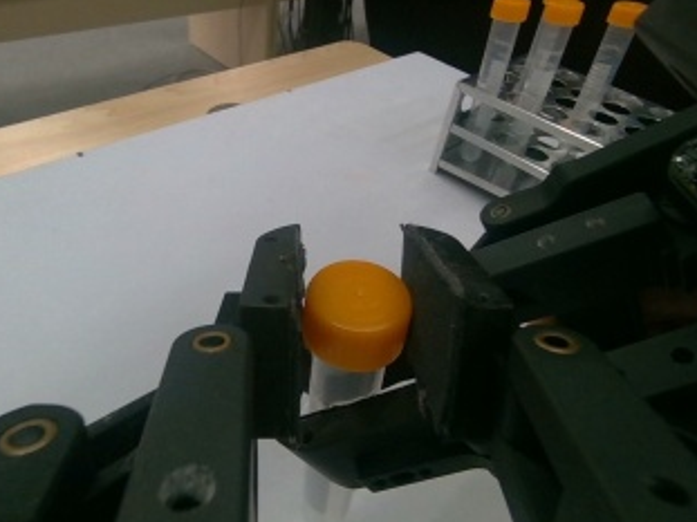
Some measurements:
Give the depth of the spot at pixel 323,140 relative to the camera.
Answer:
39.9 cm
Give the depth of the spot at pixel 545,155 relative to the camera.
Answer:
34.1 cm
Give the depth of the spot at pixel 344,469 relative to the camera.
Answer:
11.1 cm
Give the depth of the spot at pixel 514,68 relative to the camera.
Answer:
36.2 cm
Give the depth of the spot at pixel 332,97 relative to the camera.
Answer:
45.7 cm
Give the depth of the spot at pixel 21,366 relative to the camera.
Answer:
21.1 cm
